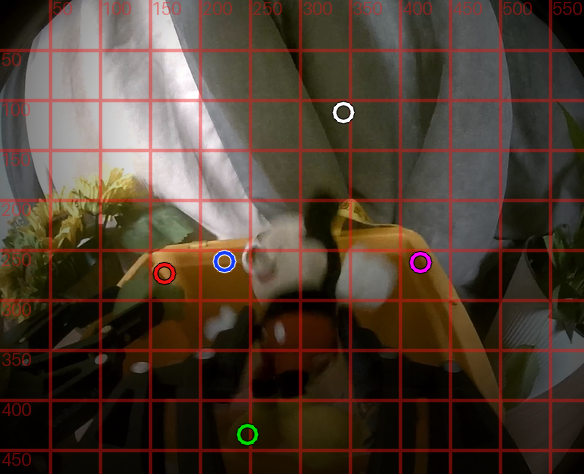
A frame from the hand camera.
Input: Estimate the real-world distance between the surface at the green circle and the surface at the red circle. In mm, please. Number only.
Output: 199
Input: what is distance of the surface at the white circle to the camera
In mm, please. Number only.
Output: 157
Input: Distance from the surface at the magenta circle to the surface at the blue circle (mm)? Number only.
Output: 172
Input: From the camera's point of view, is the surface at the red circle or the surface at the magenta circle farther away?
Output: surface at the red circle
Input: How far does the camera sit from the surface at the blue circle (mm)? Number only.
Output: 207
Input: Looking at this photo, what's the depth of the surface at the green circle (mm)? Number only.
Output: 76
